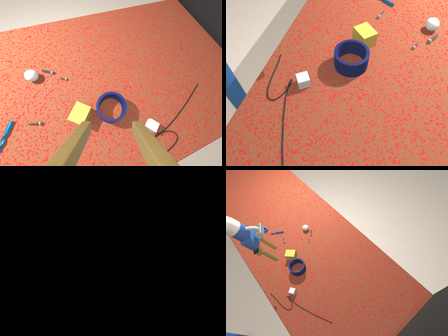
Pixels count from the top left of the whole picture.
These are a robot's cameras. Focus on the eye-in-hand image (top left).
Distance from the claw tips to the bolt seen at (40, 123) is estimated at 273 millimeters.
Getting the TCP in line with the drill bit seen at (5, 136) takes 302 millimeters to the left and 82 millimeters down.
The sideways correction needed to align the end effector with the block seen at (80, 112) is 89 millimeters to the left.
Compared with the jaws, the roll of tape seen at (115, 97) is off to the right.
